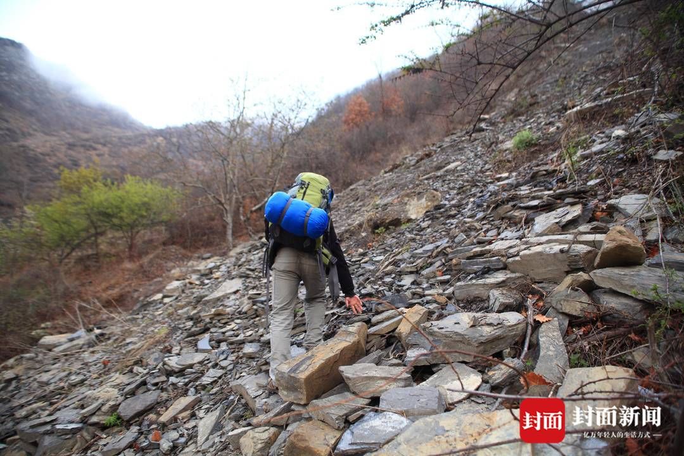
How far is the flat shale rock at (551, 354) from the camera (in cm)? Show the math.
Endpoints: (557, 319), (549, 382)
True size ~ 36.1 cm
Size in the image = sqrt((557 - 549)**2 + (382 - 319)**2) = 64 px
Focal length ~ 290 px
Distance = focal length * true size / size in the image = 290 * 36.1 / 64 = 163.6 cm
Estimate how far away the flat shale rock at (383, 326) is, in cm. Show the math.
Endpoints: (367, 333), (402, 319)
True size ~ 31.3 cm
Size in the image = sqrt((402 - 367)**2 + (333 - 319)**2) = 38 px
Distance = focal length * true size / size in the image = 290 * 31.3 / 38 = 238.9 cm
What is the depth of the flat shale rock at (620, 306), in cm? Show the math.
Endpoints: (590, 296), (648, 313)
True size ~ 37.0 cm
Size in the image = sqrt((648 - 590)**2 + (313 - 296)**2) = 60 px
Distance = focal length * true size / size in the image = 290 * 37.0 / 60 = 178.8 cm
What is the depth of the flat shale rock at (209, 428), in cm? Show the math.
Endpoints: (223, 405), (196, 445)
True size ~ 41.1 cm
Size in the image = sqrt((223 - 196)**2 + (445 - 405)**2) = 48 px
Distance = focal length * true size / size in the image = 290 * 41.1 / 48 = 248.3 cm
